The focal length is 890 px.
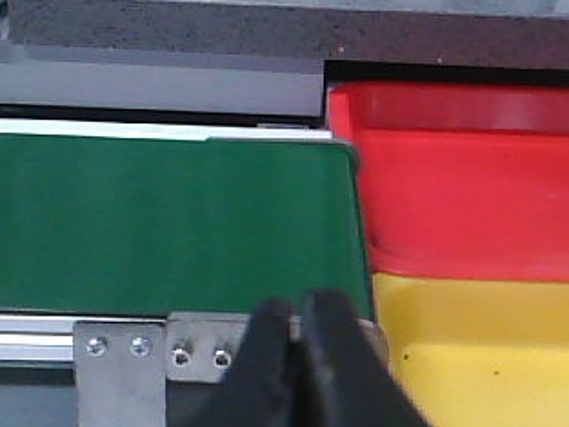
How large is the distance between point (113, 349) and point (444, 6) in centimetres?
37.6

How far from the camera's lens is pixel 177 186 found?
417 millimetres

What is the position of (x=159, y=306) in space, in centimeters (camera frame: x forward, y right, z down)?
(33.5, -4.6, 3.4)

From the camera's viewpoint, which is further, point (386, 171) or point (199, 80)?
point (199, 80)

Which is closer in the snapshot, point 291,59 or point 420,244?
point 420,244

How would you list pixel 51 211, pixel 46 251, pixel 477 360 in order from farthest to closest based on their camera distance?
pixel 477 360 > pixel 51 211 > pixel 46 251

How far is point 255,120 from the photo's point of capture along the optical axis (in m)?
0.66

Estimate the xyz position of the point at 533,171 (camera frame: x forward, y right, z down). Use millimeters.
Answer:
(594, 165, -28)

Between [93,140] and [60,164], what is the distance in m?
0.03

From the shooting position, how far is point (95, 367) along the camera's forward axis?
33.7 cm

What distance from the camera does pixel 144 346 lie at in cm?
33.3

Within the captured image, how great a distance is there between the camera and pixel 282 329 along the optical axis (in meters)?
0.10

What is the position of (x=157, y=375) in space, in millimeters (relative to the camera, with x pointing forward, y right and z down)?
(339, -47, 59)

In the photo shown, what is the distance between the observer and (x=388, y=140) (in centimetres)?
63.0

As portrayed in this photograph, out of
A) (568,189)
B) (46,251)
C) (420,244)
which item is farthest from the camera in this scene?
(568,189)

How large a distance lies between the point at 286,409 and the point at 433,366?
0.34 meters

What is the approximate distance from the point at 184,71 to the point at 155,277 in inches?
12.23

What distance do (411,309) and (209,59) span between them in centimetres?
27.7

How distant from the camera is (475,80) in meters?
0.64

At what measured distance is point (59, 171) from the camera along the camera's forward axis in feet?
1.39

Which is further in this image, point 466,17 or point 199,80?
point 199,80

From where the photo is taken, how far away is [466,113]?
63.7 centimetres

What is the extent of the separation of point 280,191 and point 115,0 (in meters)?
0.25
